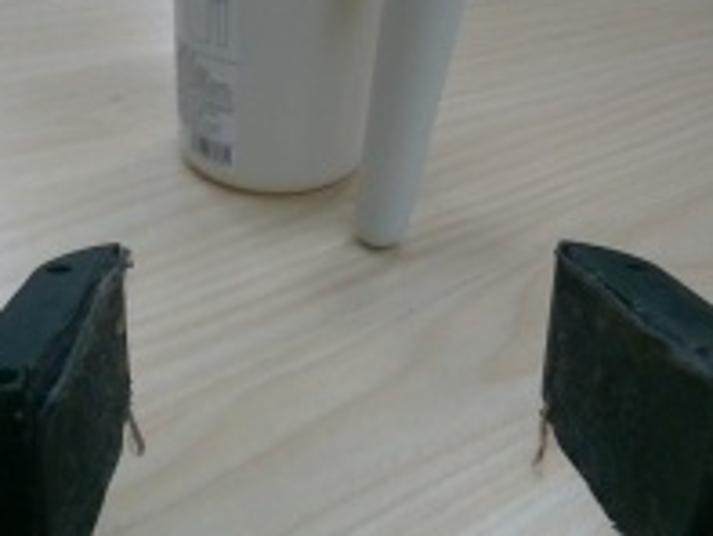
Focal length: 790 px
The range from the camera to the point at [30, 345] is 7.3 cm.
The range from the camera to the point at [457, 526] is 17.5 cm.
The depth at the point at [465, 27] is 44.3 cm.
